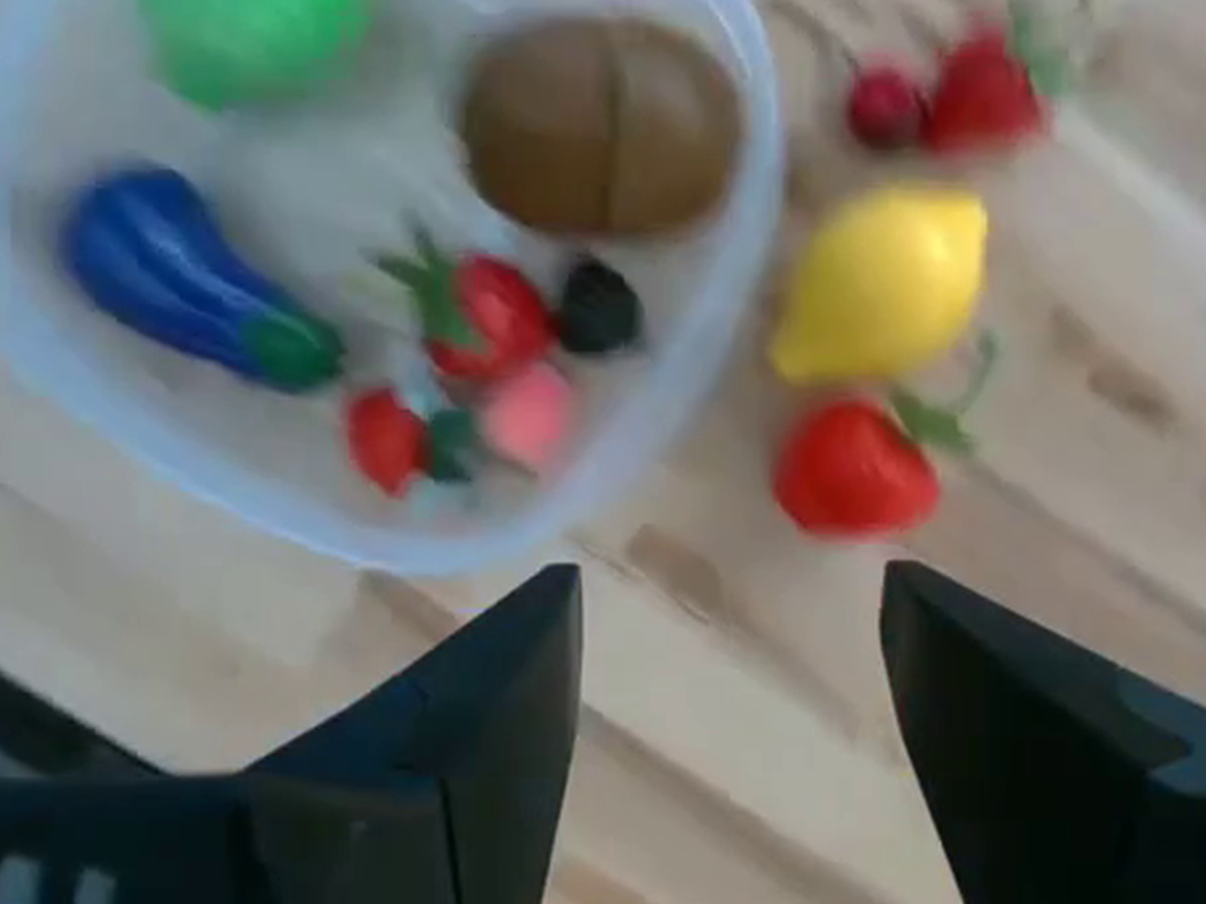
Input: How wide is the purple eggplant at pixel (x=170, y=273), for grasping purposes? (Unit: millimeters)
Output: 31
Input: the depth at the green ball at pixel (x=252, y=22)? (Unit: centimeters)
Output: 18.5
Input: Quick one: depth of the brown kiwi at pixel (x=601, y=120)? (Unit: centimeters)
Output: 18.4
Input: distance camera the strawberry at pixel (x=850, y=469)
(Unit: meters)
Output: 0.217
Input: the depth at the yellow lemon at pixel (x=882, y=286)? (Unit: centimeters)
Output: 20.1
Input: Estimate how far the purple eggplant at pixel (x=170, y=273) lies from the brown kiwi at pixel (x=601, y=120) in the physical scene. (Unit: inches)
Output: 4.4
